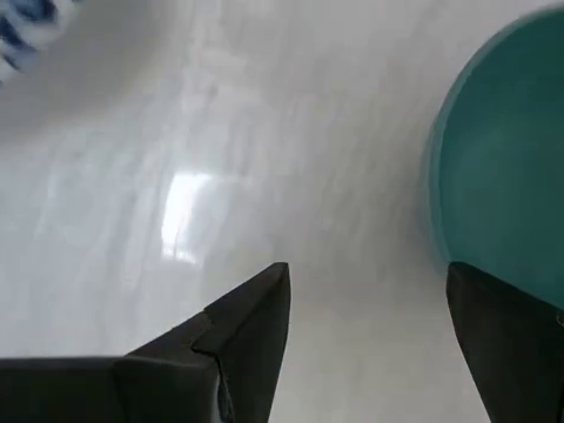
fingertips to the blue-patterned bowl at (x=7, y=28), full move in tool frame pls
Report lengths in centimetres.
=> left: 14 cm, up: 7 cm, forward: 6 cm
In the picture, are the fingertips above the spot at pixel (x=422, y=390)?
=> yes
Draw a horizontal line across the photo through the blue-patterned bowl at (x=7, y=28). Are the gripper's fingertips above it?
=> no
